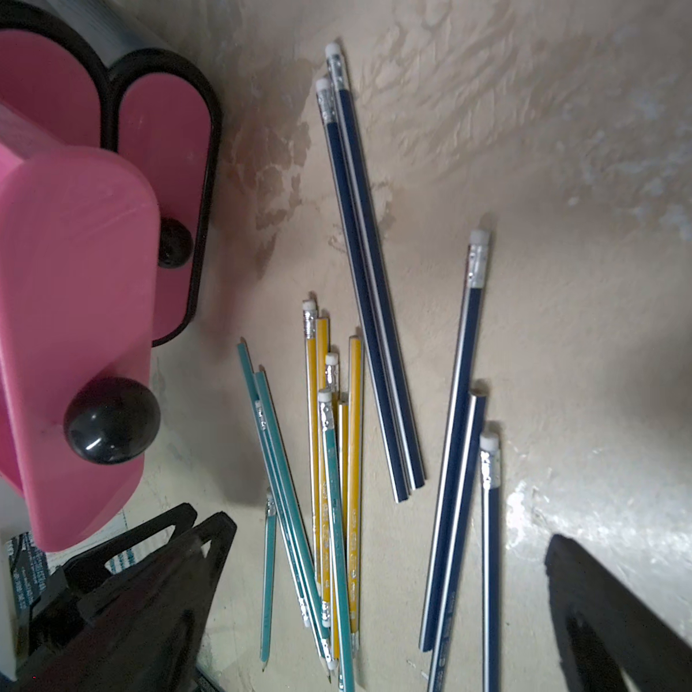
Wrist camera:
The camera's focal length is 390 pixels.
To center the gripper on the black knob @ (x=111, y=416), go left or right?

left

how far ahead along the gripper direction is the black knob @ (x=111, y=416)
In cm, please. Digits only.

5.3

